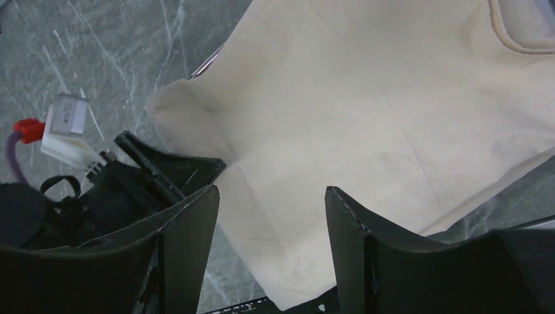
> which way to nudge the arm for the cloth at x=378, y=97, left or right
right
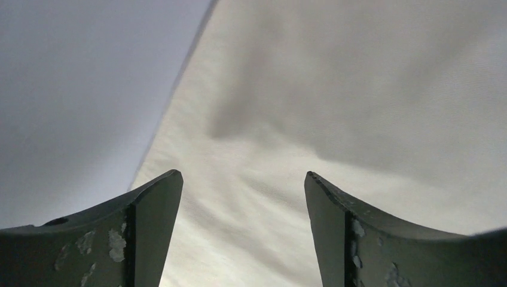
> which way to nudge the arm for the cloth at x=345, y=89, left or right
right
